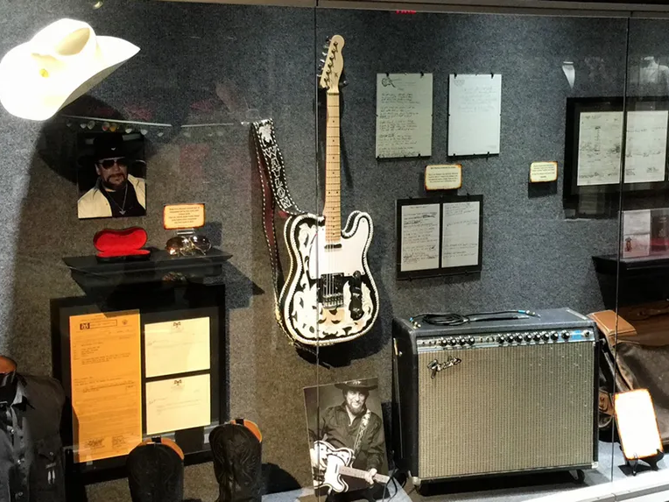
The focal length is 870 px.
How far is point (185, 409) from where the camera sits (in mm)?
2265

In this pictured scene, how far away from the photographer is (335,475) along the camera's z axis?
2.43m

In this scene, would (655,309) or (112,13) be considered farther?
(655,309)

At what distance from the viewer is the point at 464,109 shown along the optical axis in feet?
8.09

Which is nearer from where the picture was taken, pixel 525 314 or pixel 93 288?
pixel 93 288

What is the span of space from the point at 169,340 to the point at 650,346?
151 cm

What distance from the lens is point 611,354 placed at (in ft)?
8.89

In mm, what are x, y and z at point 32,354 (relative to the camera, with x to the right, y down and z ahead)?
(-717, 246, 2093)

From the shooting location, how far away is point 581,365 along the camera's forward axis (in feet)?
8.37

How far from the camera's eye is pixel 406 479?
249 centimetres

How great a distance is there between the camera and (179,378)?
7.38ft

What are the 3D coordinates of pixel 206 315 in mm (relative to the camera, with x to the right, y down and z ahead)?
(-331, 167, 2266)

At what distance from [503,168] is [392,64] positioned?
0.46m

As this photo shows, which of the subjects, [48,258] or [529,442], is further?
[529,442]

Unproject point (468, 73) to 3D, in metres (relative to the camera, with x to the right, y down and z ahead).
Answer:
(0.38, -0.50, 2.45)

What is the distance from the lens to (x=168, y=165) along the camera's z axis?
2162 millimetres

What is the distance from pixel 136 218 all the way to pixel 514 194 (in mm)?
1096

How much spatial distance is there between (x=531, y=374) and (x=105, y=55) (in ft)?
4.75

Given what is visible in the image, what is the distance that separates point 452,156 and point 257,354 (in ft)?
2.55

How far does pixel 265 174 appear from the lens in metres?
2.27

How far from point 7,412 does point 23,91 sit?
73 cm
